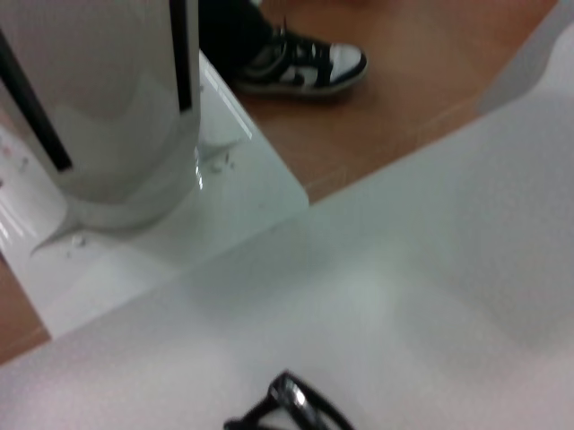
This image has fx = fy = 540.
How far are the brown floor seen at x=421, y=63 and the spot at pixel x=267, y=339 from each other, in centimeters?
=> Approximately 89.3 cm.
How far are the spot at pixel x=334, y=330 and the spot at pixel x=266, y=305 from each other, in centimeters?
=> Approximately 3.2 cm.
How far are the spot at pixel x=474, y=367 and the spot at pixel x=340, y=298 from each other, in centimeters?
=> Approximately 6.8 cm.
